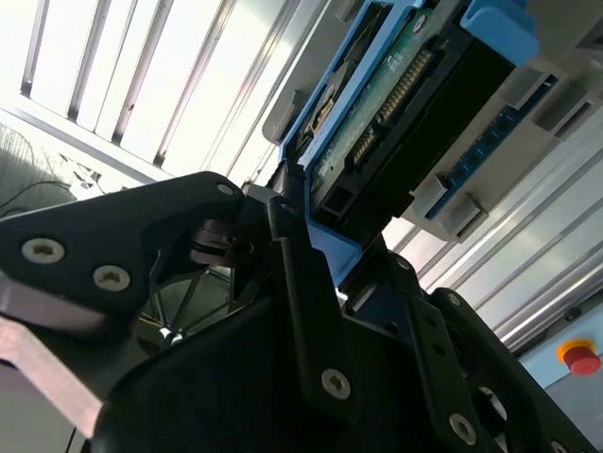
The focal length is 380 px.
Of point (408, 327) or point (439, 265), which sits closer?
point (408, 327)

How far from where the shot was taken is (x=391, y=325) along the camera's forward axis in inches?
4.02

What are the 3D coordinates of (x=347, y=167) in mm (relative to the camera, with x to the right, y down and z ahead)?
(15, -19, 122)

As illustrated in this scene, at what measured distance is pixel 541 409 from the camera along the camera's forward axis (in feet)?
0.288

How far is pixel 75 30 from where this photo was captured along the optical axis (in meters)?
0.287

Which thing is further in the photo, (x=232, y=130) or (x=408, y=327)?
(x=232, y=130)

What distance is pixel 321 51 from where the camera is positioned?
27.9cm

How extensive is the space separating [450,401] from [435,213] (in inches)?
10.19

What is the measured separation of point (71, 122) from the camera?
32.3 centimetres

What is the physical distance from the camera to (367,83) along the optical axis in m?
0.142

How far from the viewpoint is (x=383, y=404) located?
0.074 meters

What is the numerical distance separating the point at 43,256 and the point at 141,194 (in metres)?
0.029

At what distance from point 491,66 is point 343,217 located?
0.062 metres

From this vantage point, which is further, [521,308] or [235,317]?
[521,308]

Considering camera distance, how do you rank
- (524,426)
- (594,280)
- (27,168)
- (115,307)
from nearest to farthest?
(115,307) < (524,426) < (594,280) < (27,168)

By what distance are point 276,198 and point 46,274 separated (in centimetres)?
6.8

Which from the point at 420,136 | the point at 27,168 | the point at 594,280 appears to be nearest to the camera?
the point at 420,136

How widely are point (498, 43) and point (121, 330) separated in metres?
0.108

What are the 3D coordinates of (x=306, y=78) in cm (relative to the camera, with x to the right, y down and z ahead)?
(0.4, -11.5, 28.9)

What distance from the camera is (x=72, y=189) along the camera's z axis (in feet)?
4.269

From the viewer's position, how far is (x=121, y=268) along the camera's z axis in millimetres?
70

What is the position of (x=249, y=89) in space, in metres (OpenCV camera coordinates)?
(-0.043, -0.111, 0.303)

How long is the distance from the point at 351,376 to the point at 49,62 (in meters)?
0.354
